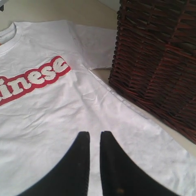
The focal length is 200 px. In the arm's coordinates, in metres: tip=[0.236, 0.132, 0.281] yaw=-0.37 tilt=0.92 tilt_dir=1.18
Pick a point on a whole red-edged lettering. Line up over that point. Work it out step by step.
Whole red-edged lettering: pixel (13, 83)
Spot straight below the gripper: (86, 195)
Offset right in the picture ≈ -0.188 m
Offset up in the picture ≈ 0.248 m
Picture right, in the arm's axes = (cos(yaw), sin(yaw)) = (cos(-0.37), sin(-0.37)) = (0.932, -0.362)
Picture up, in the arm's axes = (-sin(yaw), cos(yaw)) = (0.362, 0.932)
Move = offset right × picture right + offset up × picture up = -0.188 × (0.932, -0.362) + 0.248 × (0.362, 0.932) = (-0.085, 0.299) m
Target = tip + move = (0.236, 0.132) + (-0.085, 0.299) = (0.151, 0.431) m
Length of the move = √((-0.085)² + 0.299²) = 0.311 m
Lined up already (within 0.02 m)? 0.311 ≥ 0.02, so no
